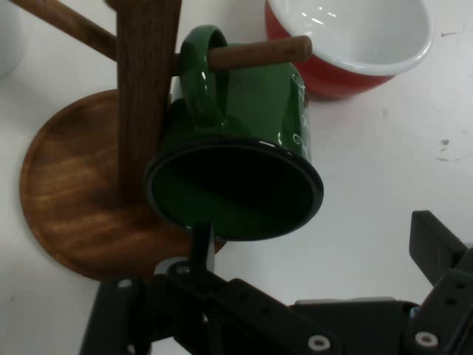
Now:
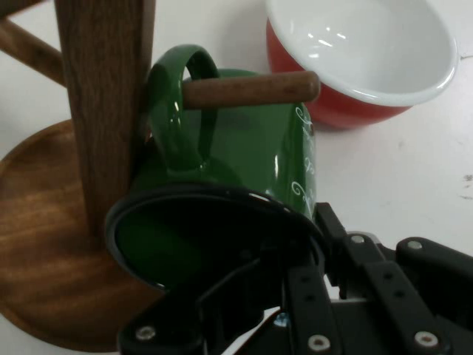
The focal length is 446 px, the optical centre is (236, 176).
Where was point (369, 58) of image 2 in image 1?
[355, 35]
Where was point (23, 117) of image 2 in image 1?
[53, 94]
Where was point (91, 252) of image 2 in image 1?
[122, 207]
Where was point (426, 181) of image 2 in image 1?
[407, 142]
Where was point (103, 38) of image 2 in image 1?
[150, 18]
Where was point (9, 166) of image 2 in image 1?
[45, 136]
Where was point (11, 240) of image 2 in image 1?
[53, 198]
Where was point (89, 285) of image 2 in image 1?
[122, 233]
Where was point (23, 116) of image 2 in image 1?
[53, 93]
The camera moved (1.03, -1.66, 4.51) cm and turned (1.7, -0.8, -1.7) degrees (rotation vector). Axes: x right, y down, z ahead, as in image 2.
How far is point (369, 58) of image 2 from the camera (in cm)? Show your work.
Match in image 1: (355, 35)
Lens distortion: small
With the camera's turn undone = (355, 35) rotated by (-1.7, 0.8, 1.7) degrees = (365, 53)
Disparity in y = 53 - 58 = -5 px, too small to triangulate
Estimated depth ≈ 34.8 cm
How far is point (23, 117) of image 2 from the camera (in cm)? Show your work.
Match in image 1: (53, 94)
Lens distortion: small
With the camera's turn undone = (53, 94) rotated by (-1.7, 0.8, 1.7) degrees = (63, 103)
Disparity in x = 63 - 23 = 40 px
Pixels from centre = 63 - 236 = -173 px
Depth = (focal length · move right - pixels from centre · move ahead) / disparity = (446 · 1.03 - (-173) · 4.51) / 40 = (459.38 - (-780.23)) / 40 = 1239.61 / 40 = 31.0 cm
